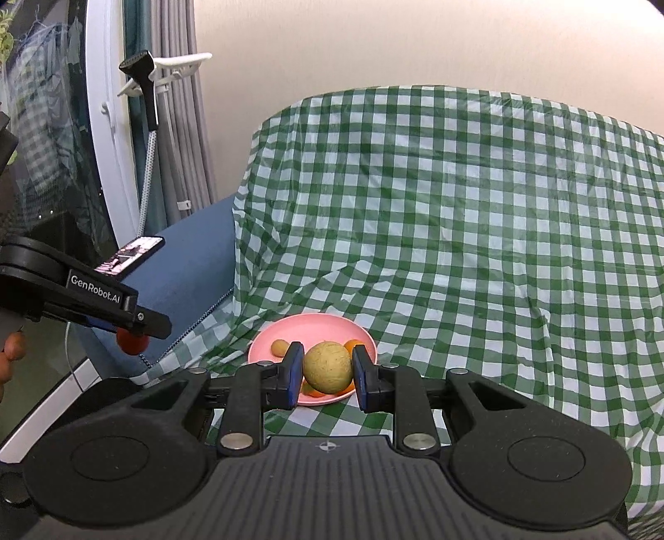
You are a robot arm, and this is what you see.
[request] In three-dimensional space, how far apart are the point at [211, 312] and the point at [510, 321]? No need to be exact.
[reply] Around 23 inches.
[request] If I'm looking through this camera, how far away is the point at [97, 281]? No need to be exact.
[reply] Around 5 inches.
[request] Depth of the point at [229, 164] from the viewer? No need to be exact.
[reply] Around 45 inches.
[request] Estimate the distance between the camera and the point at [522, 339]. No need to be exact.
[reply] Around 19 inches.
